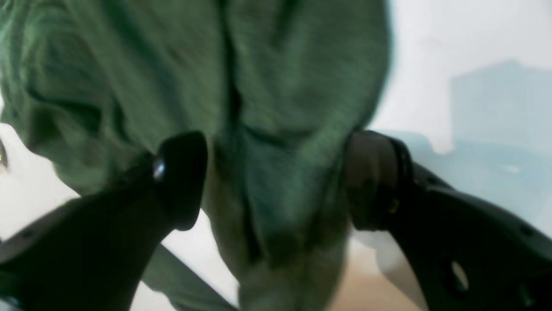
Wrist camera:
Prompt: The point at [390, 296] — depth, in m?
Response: 0.123 m

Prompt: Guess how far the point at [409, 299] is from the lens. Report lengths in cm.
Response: 11.9 cm

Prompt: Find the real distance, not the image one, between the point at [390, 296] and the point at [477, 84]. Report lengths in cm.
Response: 10.9 cm

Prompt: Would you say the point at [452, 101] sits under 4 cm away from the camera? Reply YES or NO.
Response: NO

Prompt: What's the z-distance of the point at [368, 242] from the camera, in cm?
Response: 11.6 cm

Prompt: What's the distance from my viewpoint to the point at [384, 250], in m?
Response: 0.116 m

